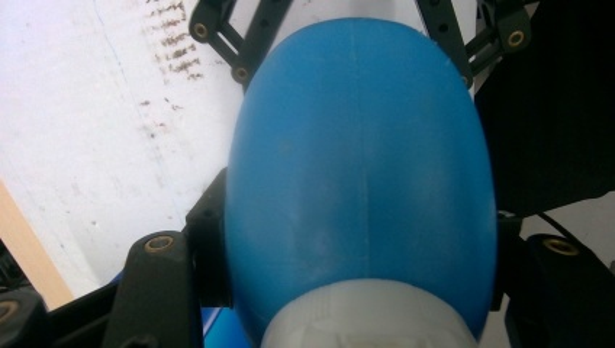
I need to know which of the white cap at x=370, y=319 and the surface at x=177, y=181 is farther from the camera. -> surface at x=177, y=181
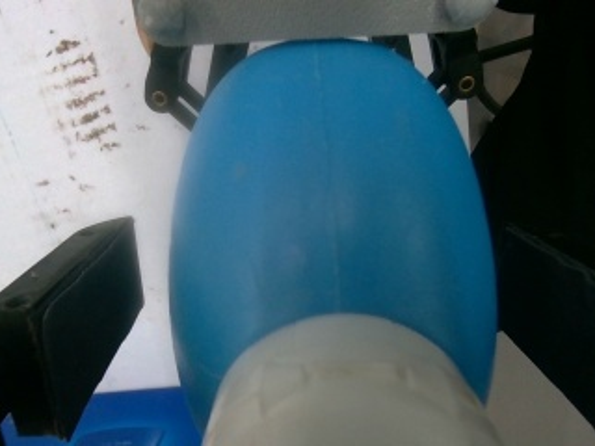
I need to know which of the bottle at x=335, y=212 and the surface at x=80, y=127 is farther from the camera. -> surface at x=80, y=127
